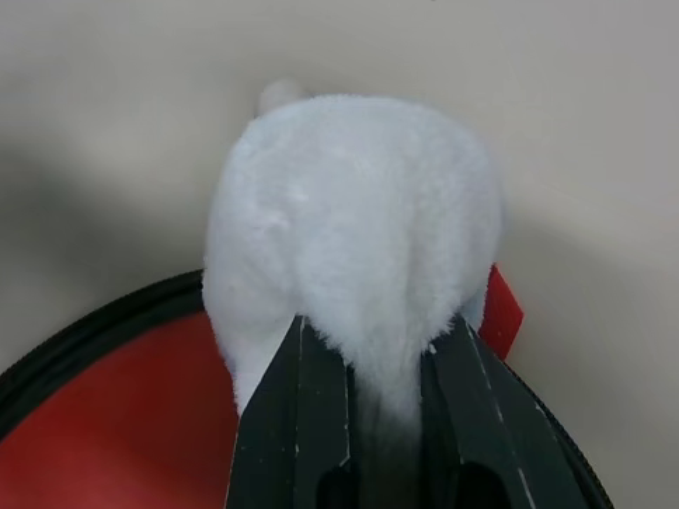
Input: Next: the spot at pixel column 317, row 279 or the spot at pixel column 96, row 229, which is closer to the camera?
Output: the spot at pixel column 317, row 279
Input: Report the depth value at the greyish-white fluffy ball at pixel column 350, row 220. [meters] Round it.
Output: approximately 0.08 meters
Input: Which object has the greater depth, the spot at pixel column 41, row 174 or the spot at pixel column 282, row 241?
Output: the spot at pixel column 41, row 174
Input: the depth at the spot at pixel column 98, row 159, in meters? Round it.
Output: approximately 0.19 meters
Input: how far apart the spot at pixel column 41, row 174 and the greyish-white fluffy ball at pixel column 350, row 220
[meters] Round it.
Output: approximately 0.16 meters
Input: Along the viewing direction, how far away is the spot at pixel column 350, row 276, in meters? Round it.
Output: approximately 0.07 meters
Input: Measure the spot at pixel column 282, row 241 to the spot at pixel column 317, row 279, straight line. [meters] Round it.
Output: approximately 0.01 meters
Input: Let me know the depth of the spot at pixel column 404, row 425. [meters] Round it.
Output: approximately 0.07 meters
